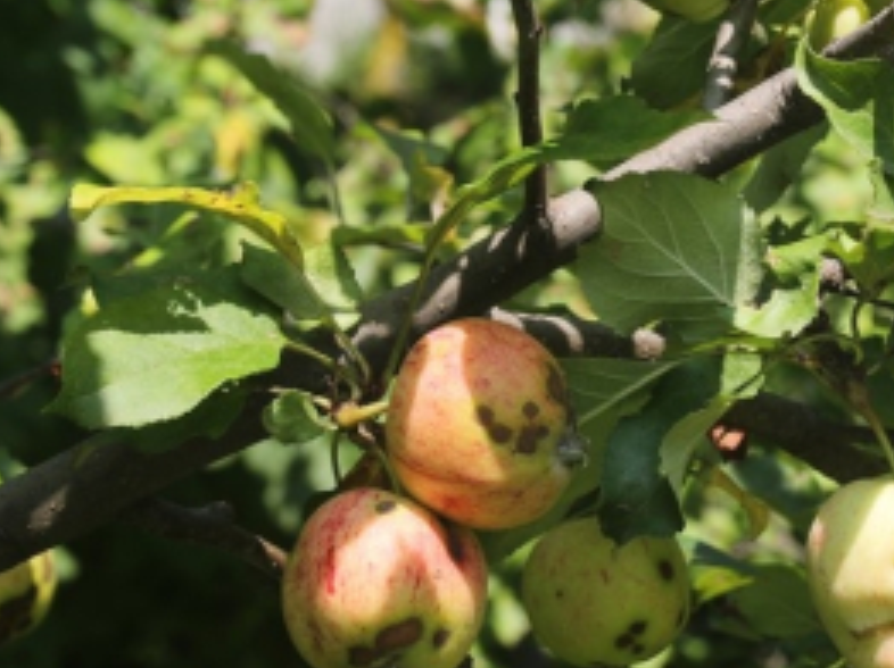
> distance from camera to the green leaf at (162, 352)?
The depth is 0.80 m.
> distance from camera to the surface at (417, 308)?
The depth is 0.85 m.
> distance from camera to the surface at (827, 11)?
The depth is 0.92 m.
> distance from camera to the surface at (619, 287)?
The depth is 0.82 m.
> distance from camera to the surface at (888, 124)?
The depth is 0.80 m.
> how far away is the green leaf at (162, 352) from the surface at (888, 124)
It comes to 0.20 m.
